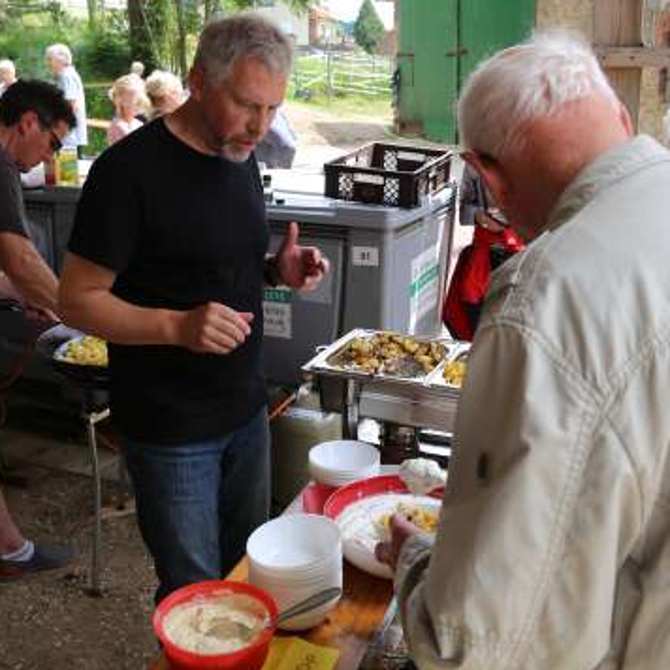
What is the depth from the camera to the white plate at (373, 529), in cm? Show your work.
Opposite edges: (334, 519), (439, 519)
Real size across the line of sight ≈ 24.2 cm
Apparent size = 439 − 334 = 105 px
Focal length ≈ 830 px
Distance from the camera = focal length × real size ÷ apparent size = 830 × 24.2 ÷ 105 = 191.3 cm
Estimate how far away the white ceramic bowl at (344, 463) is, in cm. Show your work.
Opposite edges: (308, 466), (380, 460)
Real size across the line of sight ≈ 18.9 cm
Apparent size = √((380 − 308)² + (466 − 460)²) = 72 px
Distance from the camera = focal length × real size ÷ apparent size = 830 × 18.9 ÷ 72 = 217.9 cm
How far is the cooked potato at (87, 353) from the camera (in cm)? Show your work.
Opposite edges: (62, 350), (108, 354)
Real size across the line of sight ≈ 19.8 cm
Apparent size = √((108 − 62)² + (354 − 350)²) = 46 px
Distance from the camera = focal length × real size ÷ apparent size = 830 × 19.8 ÷ 46 = 357.3 cm
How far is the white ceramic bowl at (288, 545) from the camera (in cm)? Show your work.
Opposite edges: (247, 542), (341, 542)
Real size across the line of sight ≈ 19.6 cm
Apparent size = 341 − 247 = 94 px
Distance from the camera = focal length × real size ÷ apparent size = 830 × 19.6 ÷ 94 = 173.1 cm
